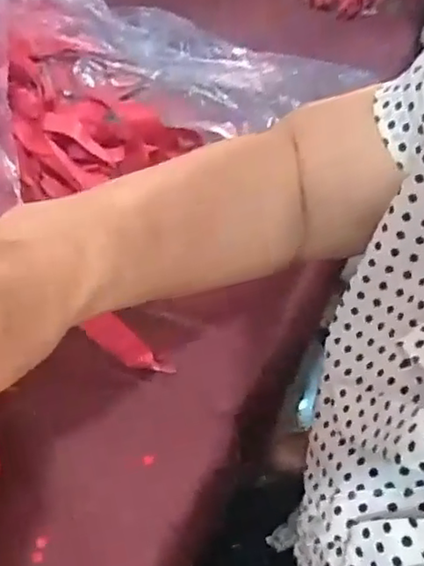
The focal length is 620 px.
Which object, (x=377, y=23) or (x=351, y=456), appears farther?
(x=377, y=23)

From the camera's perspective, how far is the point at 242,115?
0.626 m

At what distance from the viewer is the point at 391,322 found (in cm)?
30.2

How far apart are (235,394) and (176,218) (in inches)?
5.74

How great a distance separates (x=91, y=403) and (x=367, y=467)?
0.510 feet

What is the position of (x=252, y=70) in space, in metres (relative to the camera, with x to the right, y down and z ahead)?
(0.039, -0.214, 0.677)

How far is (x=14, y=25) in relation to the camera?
0.574 meters

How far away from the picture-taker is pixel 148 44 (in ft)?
2.229

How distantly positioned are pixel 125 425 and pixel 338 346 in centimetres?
12.3

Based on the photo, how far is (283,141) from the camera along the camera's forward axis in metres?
0.345

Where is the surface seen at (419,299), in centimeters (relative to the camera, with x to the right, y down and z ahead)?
(9.2, 0.9, 29.2)

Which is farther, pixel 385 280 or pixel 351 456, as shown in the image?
pixel 385 280

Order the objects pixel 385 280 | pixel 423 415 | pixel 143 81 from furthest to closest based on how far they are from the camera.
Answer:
pixel 143 81
pixel 385 280
pixel 423 415

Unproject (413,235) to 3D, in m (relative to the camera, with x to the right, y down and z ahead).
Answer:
(0.089, -0.019, 0.292)

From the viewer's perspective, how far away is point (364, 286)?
1.031 ft

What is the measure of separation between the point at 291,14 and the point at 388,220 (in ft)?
2.337

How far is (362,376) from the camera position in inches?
11.88

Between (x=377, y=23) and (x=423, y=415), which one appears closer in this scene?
(x=423, y=415)

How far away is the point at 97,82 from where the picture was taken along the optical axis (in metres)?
0.592

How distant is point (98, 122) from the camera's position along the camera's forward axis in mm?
534

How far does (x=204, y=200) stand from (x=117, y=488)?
0.498ft

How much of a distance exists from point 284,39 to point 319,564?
0.767 m

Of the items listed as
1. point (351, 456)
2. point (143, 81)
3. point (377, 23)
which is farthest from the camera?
point (377, 23)
